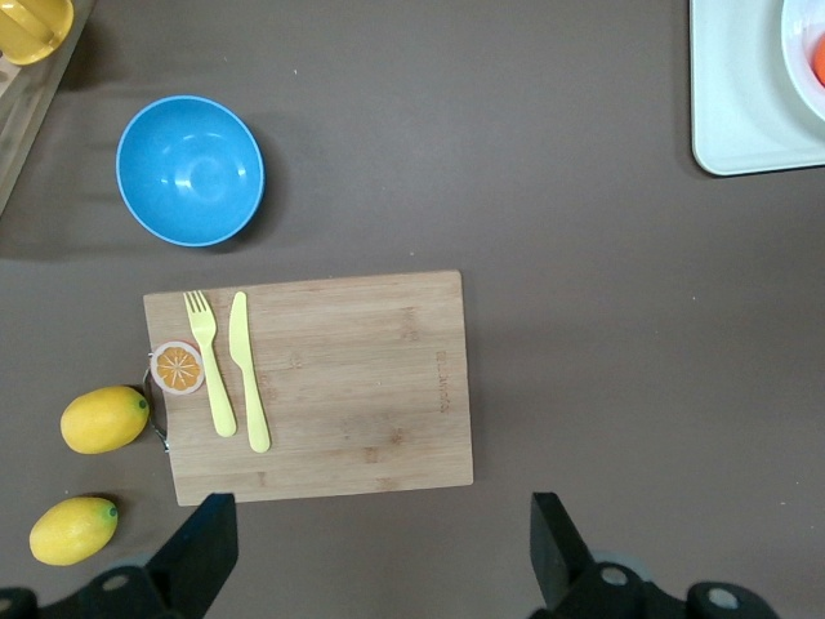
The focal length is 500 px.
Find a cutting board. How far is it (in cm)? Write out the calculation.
Pixel: (359, 355)
Edges: (165, 398), (466, 378)
Size in pixels = sqrt((466 - 165)**2 + (398 - 378)**2) = 302 px
Real size ~ 32.2 cm
Depth = focal length * real size / size in pixels = 500 * 32.2 / 302 = 53.3 cm
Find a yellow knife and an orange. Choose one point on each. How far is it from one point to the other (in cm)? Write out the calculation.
Yellow knife: at (239, 321), depth ~ 51.8 cm
Orange: at (175, 366), depth ~ 52.3 cm
Difference in the image plane ~ 8.3 cm
Depth difference = 52.3 - 51.8 = 0.5 cm
Straight-line distance = sqrt(difference in the image plane**2 + depth difference**2) = sqrt(8.3**2 + 0.5**2) = 8.3 cm
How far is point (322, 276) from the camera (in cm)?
52.6
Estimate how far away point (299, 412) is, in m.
0.54
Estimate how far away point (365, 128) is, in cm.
50.3
